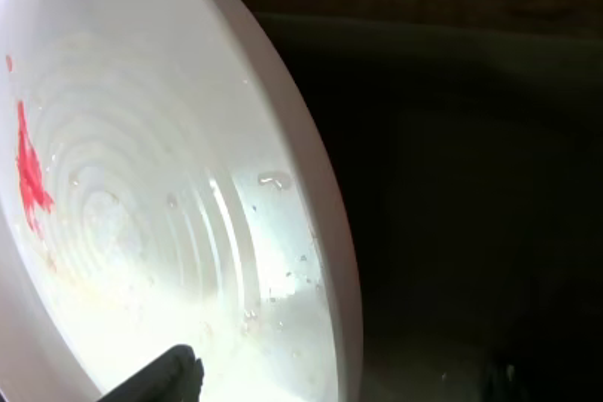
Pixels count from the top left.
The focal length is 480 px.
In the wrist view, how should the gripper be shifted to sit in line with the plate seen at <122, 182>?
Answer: Needs 59 mm to the left and 19 mm up to point at the plate.
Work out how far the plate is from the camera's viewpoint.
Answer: I'd estimate 132 mm.
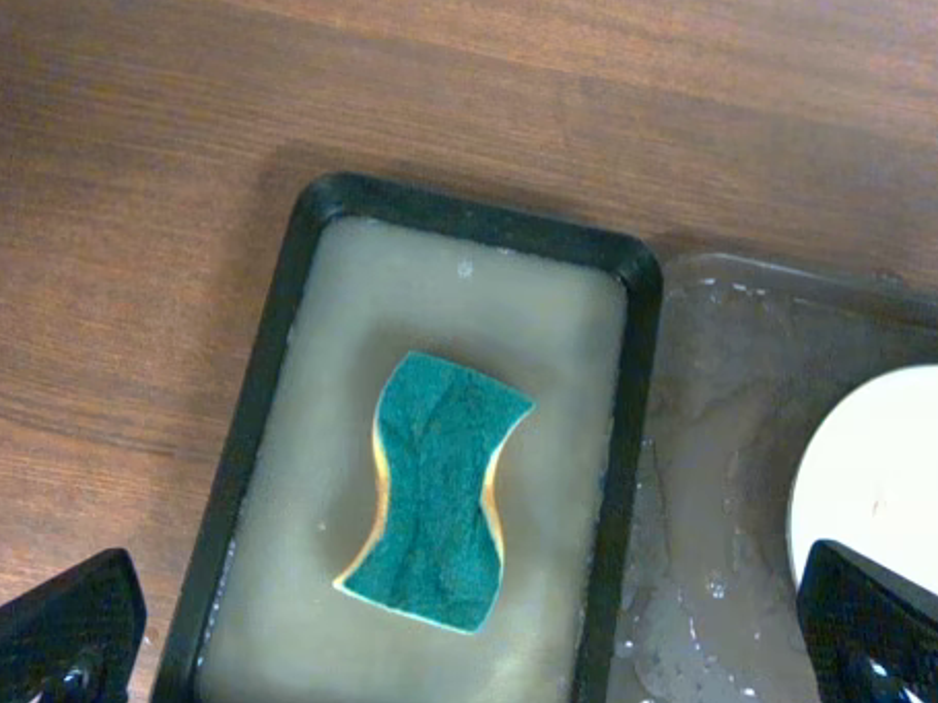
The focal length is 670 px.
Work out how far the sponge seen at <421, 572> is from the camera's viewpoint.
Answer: I'd estimate 292 mm.
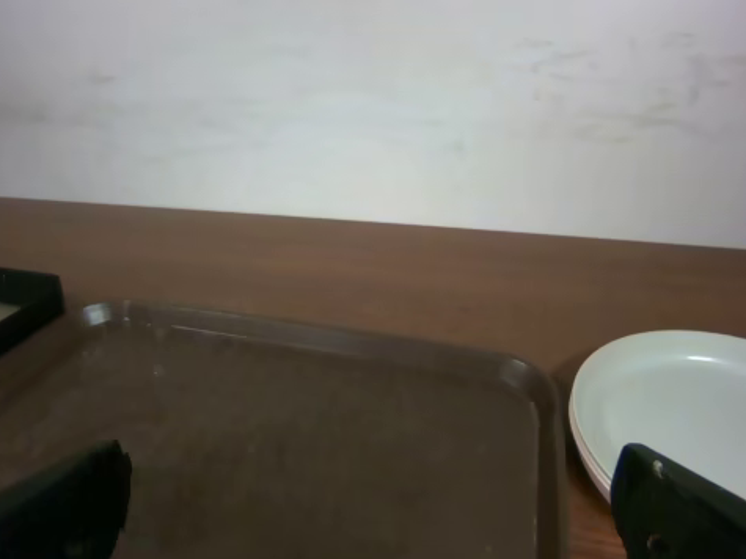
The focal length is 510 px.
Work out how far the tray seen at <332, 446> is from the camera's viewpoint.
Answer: I'd estimate 321 mm.
